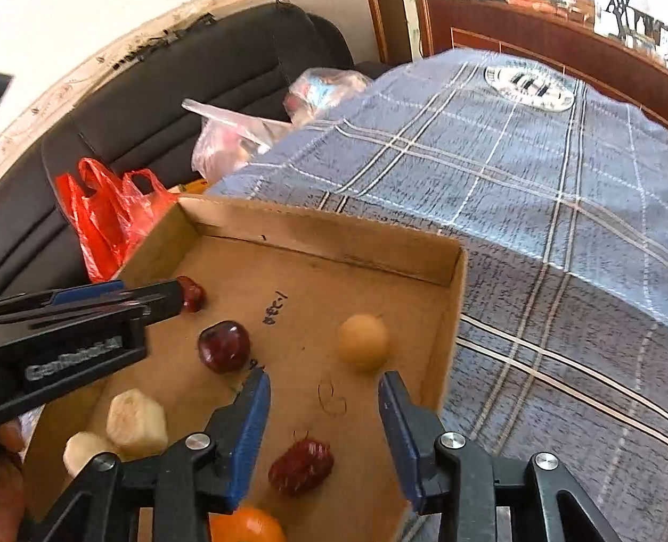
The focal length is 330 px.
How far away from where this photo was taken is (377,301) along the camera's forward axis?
0.183 m

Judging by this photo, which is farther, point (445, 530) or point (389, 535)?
point (389, 535)

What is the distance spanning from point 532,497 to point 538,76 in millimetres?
485

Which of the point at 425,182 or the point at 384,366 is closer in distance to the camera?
the point at 384,366

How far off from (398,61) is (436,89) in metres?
1.005

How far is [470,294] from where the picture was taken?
0.584 ft

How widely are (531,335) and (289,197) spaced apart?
0.632 feet

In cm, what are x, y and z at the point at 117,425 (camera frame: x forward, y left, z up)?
(13.1, 11.4, -7.9)

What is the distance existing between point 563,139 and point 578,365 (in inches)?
9.52

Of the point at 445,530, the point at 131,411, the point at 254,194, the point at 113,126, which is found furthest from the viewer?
the point at 113,126

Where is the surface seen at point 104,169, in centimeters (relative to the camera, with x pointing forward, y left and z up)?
(69.4, 60.9, 28.7)

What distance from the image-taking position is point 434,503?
0.193 ft

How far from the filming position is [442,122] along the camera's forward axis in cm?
29.1

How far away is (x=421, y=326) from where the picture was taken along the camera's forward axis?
0.170m

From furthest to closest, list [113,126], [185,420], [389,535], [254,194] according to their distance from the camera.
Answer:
[113,126]
[254,194]
[185,420]
[389,535]

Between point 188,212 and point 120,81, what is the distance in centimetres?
90.1

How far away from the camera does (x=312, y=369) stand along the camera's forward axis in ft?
0.540

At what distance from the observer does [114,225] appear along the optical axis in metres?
0.752

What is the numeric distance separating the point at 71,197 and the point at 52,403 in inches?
31.40

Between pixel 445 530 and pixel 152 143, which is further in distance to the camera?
pixel 152 143

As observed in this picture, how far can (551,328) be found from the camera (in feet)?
0.510

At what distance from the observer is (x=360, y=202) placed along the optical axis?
0.226 metres

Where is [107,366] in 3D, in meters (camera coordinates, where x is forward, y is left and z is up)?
(0.075, 0.065, -0.026)
